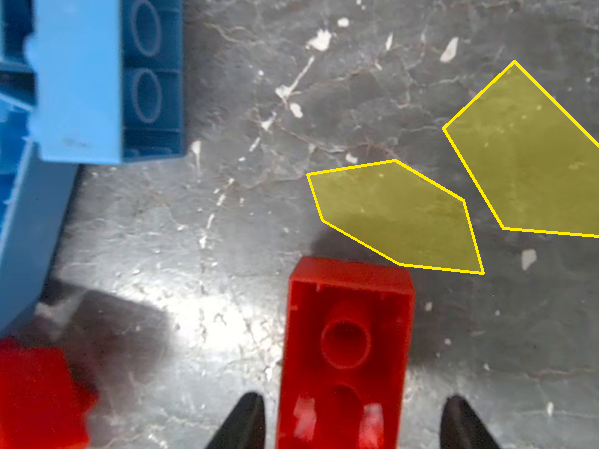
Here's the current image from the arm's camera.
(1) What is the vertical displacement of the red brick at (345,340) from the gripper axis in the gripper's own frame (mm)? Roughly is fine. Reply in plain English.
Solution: It's 6 millimeters up.
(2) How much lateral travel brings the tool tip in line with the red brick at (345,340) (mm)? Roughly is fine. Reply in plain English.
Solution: From here, 2 millimeters left.
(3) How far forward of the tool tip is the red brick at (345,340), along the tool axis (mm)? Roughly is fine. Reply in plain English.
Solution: 15 millimeters or so.
